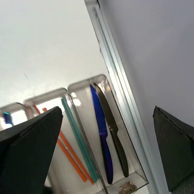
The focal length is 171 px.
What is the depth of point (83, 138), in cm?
36.3
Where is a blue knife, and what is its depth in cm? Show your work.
Position in the image: (102, 129)
Edges: (95, 88), (112, 182)
Apparent size = sqrt((112 - 95)^2 + (182 - 88)^2) = 96 px
Real size ≈ 20.4 cm
Depth = focal length * real size / apparent size = 171 * 20.4 / 96 = 36.3 cm
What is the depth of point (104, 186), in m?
0.36
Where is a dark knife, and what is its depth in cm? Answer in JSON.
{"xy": [115, 133], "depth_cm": 38.2}
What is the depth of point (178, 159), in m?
0.10
